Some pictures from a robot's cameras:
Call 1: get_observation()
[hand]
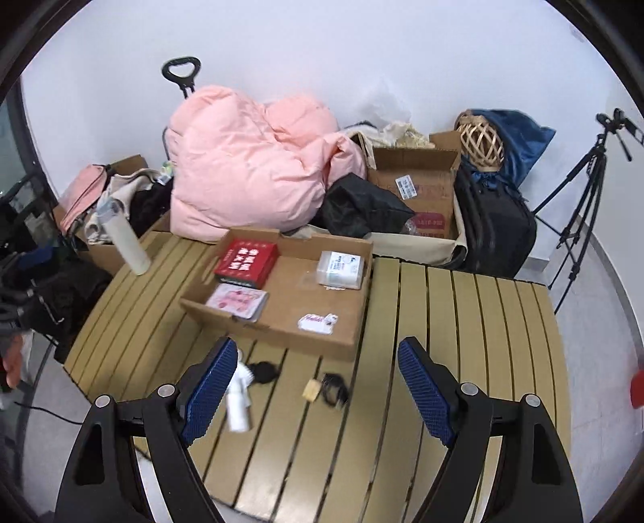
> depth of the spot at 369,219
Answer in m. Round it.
approx. 0.49 m
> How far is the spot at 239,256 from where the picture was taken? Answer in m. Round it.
approx. 0.50 m
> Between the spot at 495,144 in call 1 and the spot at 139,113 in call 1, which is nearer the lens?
the spot at 495,144 in call 1
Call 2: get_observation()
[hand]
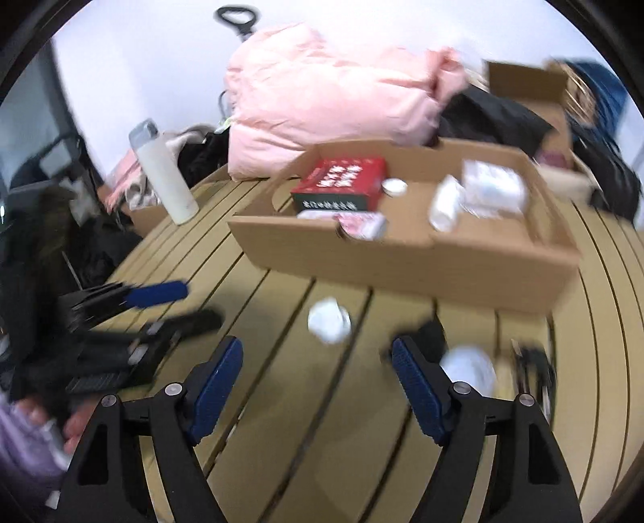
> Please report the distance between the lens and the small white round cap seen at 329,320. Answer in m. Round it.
approx. 0.19 m
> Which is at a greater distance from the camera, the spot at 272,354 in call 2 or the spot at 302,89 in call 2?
the spot at 302,89 in call 2
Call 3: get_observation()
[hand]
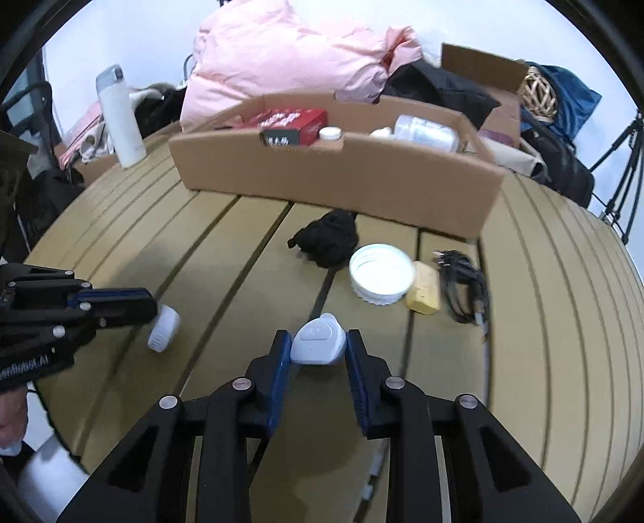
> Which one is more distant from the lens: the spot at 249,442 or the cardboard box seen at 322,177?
the cardboard box seen at 322,177
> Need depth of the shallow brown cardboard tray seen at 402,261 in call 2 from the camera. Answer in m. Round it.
approx. 0.17 m
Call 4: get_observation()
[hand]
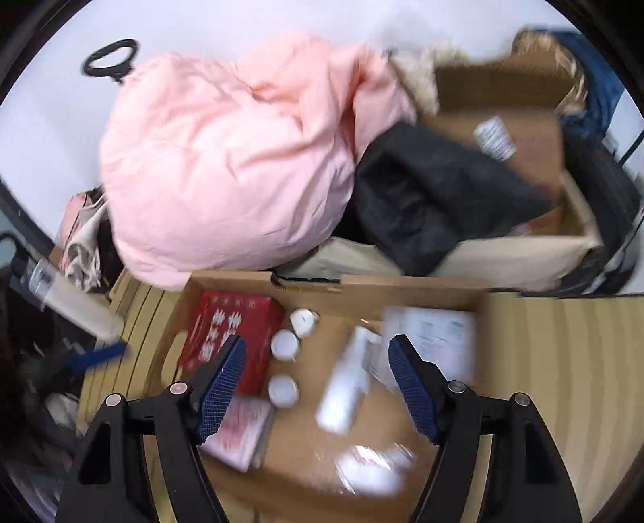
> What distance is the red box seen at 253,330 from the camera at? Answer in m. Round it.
approx. 0.24 m
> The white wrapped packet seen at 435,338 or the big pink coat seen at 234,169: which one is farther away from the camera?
the big pink coat
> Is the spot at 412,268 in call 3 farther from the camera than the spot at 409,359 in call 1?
yes
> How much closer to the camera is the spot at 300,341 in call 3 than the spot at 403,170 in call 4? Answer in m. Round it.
0.10 m
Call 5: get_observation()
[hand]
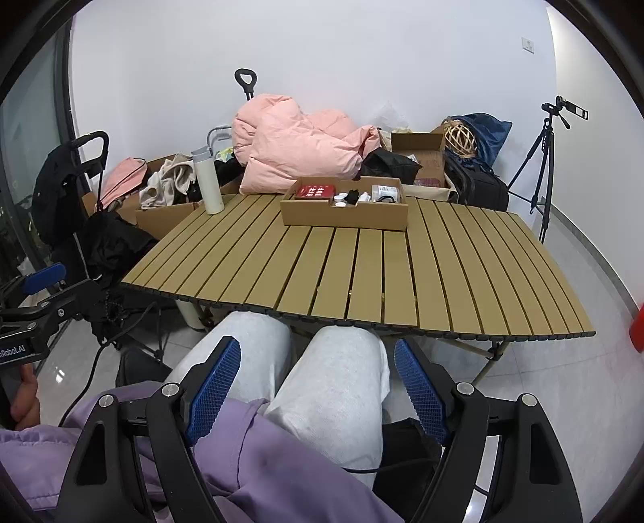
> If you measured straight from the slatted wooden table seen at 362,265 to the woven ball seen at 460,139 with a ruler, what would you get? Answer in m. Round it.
approx. 0.91 m
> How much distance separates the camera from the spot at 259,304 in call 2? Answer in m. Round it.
approx. 0.24 m
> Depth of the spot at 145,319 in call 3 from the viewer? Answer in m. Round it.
approx. 0.12 m
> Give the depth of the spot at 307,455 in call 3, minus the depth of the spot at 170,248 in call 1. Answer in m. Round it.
-0.50 m
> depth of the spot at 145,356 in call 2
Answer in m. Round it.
approx. 0.09 m
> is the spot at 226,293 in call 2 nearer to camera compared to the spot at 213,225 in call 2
yes
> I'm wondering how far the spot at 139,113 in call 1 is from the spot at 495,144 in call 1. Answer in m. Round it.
approx. 1.55 m
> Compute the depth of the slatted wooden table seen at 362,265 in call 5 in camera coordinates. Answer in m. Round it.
approx. 0.48 m
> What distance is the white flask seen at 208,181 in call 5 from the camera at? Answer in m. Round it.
approx. 0.67 m
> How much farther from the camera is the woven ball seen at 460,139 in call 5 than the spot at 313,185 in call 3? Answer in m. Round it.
0.68 m
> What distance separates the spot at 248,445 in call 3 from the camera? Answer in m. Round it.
approx. 0.10 m
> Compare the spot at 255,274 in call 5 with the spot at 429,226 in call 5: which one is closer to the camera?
the spot at 255,274 in call 5
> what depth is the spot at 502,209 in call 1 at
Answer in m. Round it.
approx. 0.55 m
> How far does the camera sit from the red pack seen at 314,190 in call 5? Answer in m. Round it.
approx. 0.71 m
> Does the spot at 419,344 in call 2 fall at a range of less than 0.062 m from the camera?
no
